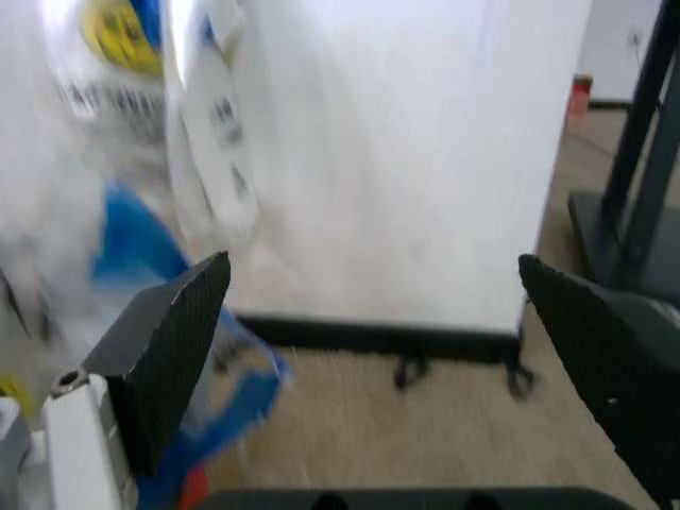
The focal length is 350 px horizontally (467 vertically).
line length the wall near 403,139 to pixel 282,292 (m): 0.267
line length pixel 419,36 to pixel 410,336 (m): 0.344
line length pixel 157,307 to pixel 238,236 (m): 0.377
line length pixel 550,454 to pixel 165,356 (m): 0.551
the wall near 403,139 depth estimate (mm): 479
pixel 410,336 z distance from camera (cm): 58.4
